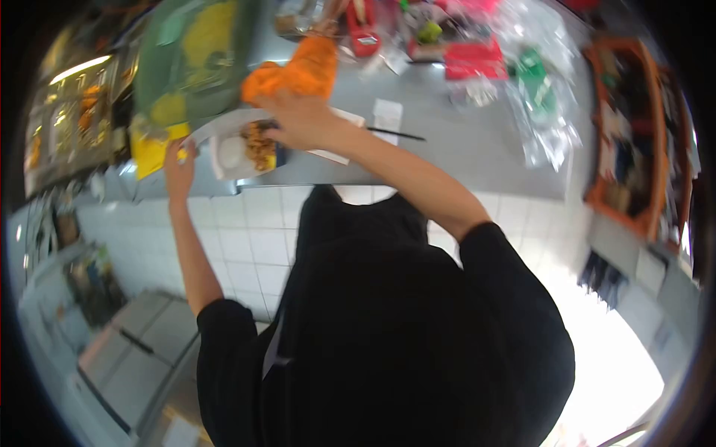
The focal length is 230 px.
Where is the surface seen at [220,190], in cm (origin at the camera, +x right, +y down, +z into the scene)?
(-106.4, -29.9, 153.4)

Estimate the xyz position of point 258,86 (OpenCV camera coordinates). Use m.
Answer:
(-0.219, -0.317, 0.399)

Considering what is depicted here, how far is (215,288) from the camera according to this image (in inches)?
14.78

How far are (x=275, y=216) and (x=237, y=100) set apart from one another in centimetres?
114.4

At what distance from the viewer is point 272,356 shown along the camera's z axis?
218mm

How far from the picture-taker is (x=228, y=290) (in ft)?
5.639

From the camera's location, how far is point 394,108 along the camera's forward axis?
0.456 metres

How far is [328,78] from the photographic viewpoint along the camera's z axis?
1.443 ft

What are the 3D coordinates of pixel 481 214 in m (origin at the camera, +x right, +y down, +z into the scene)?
(0.186, -0.022, 0.307)

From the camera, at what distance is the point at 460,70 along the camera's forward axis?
1.304 ft

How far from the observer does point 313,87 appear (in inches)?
16.99

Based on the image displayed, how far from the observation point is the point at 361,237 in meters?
0.531

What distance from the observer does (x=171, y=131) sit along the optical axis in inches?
19.10
